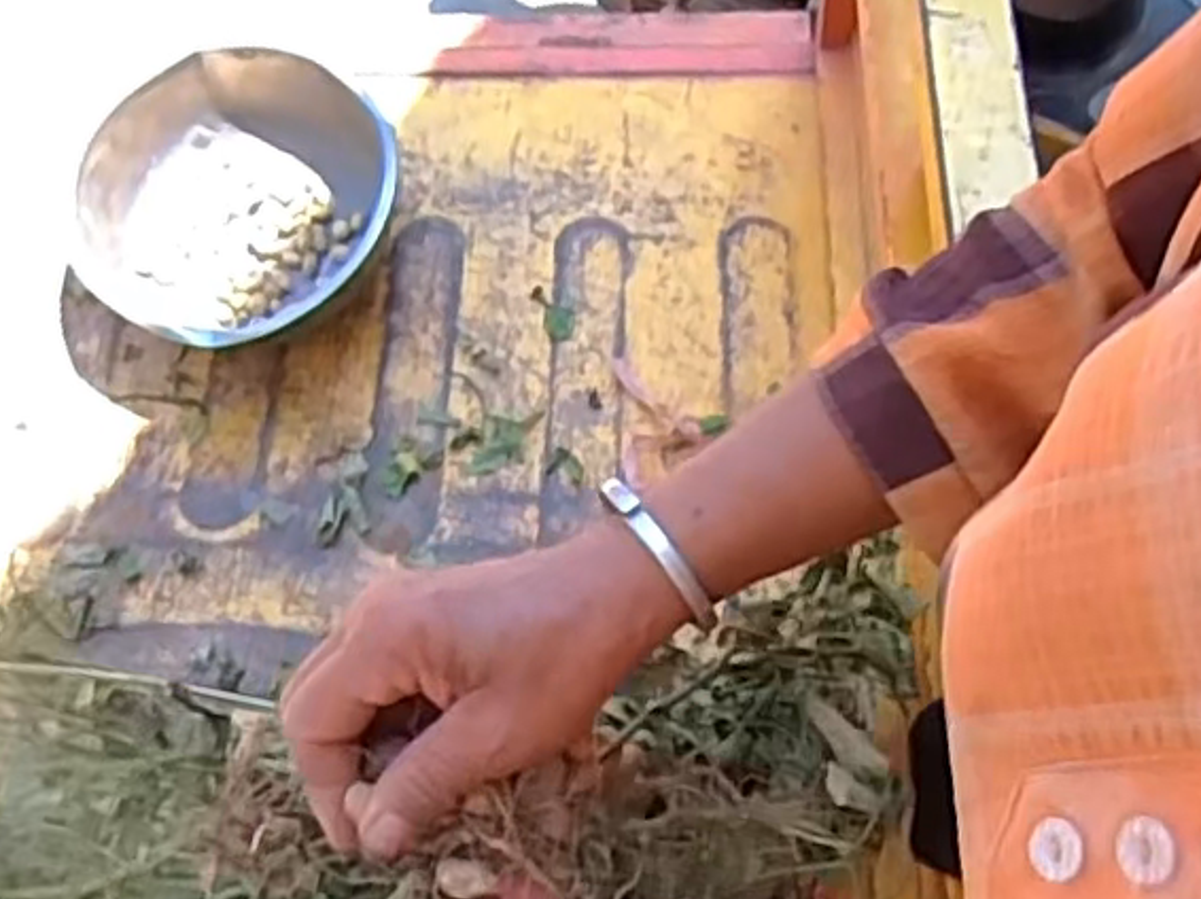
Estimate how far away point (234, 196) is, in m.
0.861
